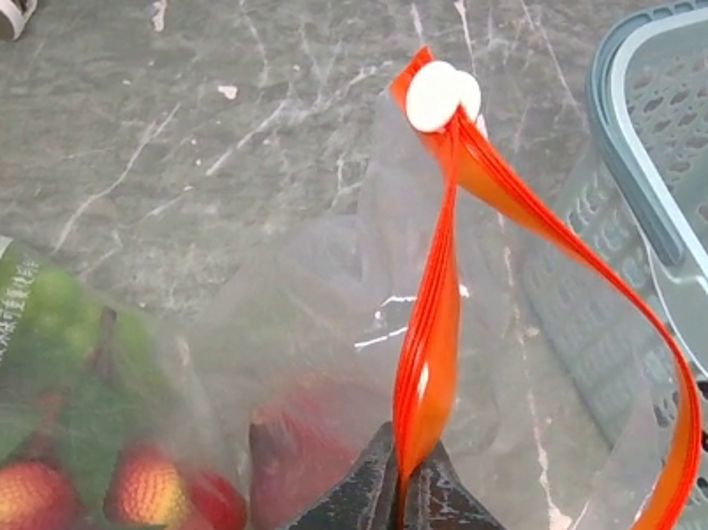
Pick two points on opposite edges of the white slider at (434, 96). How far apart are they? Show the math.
Actual size ≈ 1.7 cm
Opposite edges: (405, 96), (479, 96)
Size in the image = 479 - 405 = 74 px
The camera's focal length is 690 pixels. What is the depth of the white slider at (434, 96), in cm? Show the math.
Depth = focal length * actual size / size in the image = 690 * 1.7 / 74 = 15.9 cm
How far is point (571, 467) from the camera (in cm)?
42.1
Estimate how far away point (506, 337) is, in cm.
44.3
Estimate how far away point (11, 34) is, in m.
0.42
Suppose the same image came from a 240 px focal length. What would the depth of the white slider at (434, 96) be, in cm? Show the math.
Depth = focal length * actual size / size in the image = 240 * 1.7 / 74 = 5.5 cm
